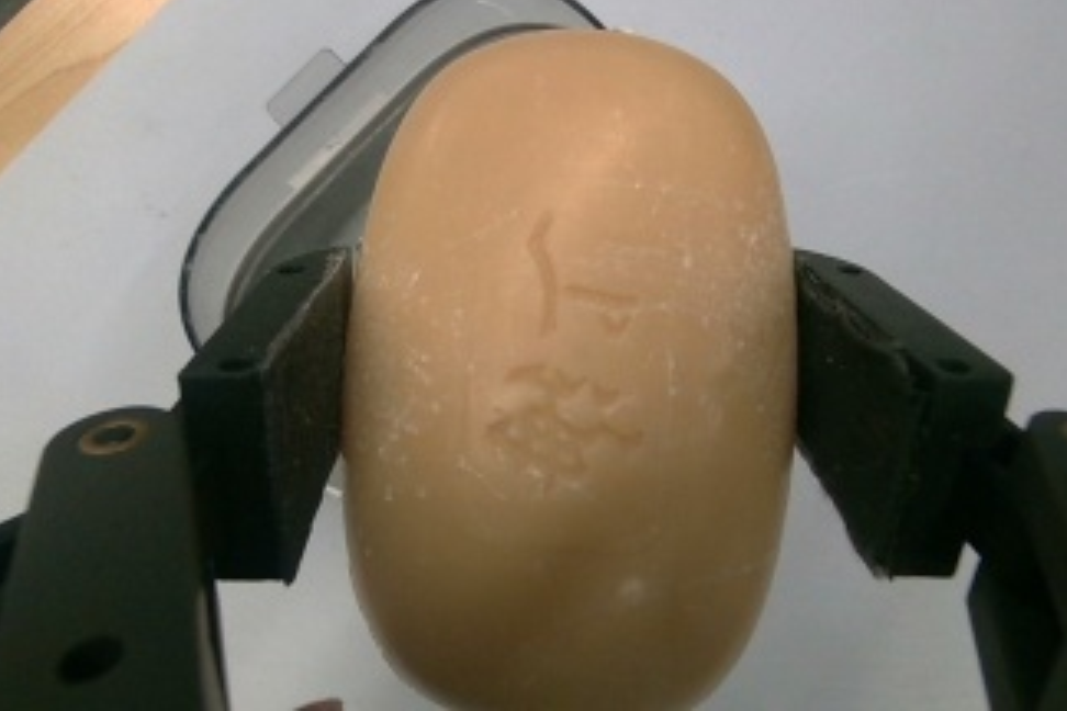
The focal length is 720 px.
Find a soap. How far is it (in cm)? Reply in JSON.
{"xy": [568, 383], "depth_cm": 8.1}
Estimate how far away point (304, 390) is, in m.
0.083
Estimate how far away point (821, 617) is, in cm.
18.9
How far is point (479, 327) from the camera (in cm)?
8.4
